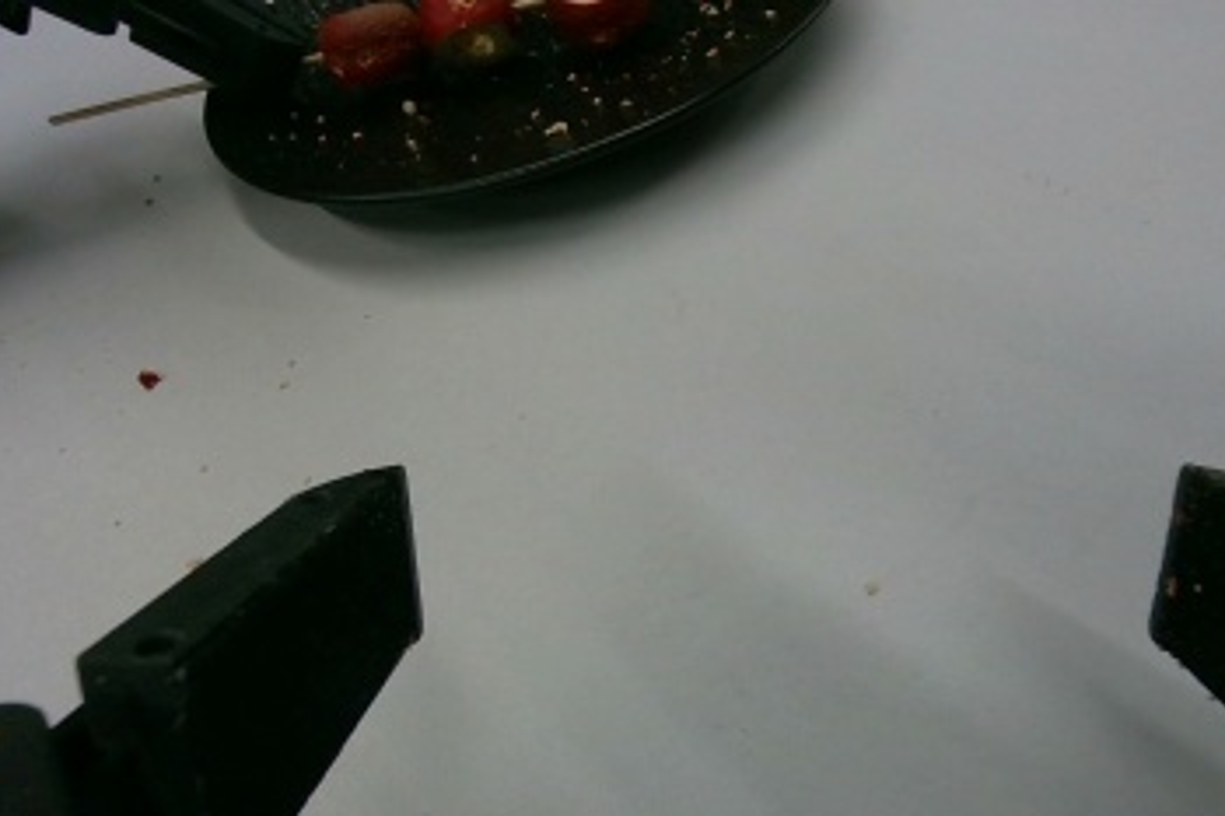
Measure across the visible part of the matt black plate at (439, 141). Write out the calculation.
Real size ~ 15.3 cm
Edges: (228, 165), (774, 54)
Size in pixels = sqrt((774 - 228)**2 + (165 - 54)**2) = 557 px
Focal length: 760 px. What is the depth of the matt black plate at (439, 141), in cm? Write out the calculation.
Depth = focal length * real size / size in pixels = 760 * 15.3 / 557 = 20.9 cm
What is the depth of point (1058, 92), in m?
0.195
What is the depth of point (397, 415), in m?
0.172
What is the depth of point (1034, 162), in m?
0.181
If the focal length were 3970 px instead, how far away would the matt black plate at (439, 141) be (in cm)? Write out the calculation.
Depth = focal length * real size / size in pixels = 3970 * 15.3 / 557 = 109.1 cm
